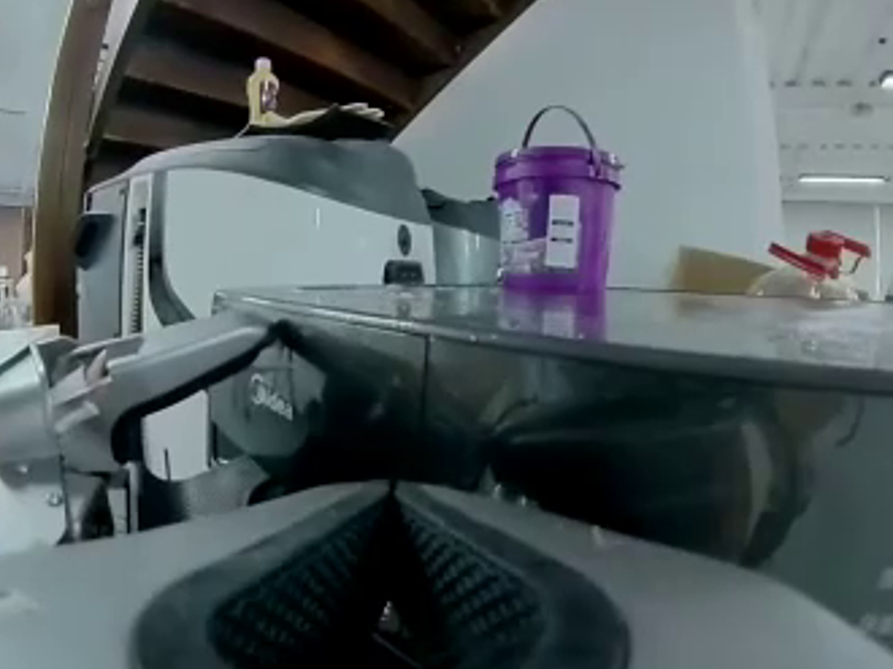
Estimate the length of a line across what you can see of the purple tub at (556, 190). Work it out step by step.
Real span ≈ 14.2 cm
Edge pixels: (497, 196), (613, 202)
Span in pixels = √((613 − 497)² + (202 − 196)²) = 116 px
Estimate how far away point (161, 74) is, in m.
1.158
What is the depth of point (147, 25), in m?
1.016
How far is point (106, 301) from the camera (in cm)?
63.5
